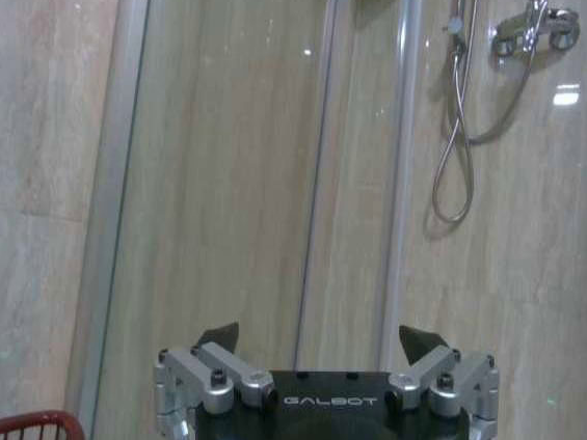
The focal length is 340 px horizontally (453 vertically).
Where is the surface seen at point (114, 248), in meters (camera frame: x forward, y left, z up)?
(0.554, 0.287, -0.035)

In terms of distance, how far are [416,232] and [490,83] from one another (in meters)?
0.410

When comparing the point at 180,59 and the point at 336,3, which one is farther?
the point at 180,59

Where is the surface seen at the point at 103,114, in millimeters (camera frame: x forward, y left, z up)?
(552, 304, 127)

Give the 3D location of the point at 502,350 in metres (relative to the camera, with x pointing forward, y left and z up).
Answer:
(0.921, -0.582, -0.272)

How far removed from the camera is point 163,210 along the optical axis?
0.620 m

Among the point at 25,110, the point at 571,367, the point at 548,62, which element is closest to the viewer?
the point at 25,110

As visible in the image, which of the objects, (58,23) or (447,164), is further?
(447,164)

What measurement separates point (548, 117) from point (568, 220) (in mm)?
226

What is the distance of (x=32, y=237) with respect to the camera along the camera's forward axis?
0.488m

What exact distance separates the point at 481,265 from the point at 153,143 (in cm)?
90.6

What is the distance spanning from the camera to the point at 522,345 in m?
0.904

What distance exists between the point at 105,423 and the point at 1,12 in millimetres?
464

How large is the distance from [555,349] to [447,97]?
62.6cm

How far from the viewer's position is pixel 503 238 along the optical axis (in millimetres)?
958

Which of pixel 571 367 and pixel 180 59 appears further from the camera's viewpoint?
pixel 571 367

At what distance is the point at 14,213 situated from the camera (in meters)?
0.469

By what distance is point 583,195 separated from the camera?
0.876 meters

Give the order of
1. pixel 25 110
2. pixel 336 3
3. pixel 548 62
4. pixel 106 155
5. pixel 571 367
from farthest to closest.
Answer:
1. pixel 548 62
2. pixel 571 367
3. pixel 106 155
4. pixel 25 110
5. pixel 336 3

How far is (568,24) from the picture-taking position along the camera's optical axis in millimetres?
920

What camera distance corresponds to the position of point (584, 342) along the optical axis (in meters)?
0.837

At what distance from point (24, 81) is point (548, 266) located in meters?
1.161

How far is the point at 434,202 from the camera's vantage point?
1066 millimetres
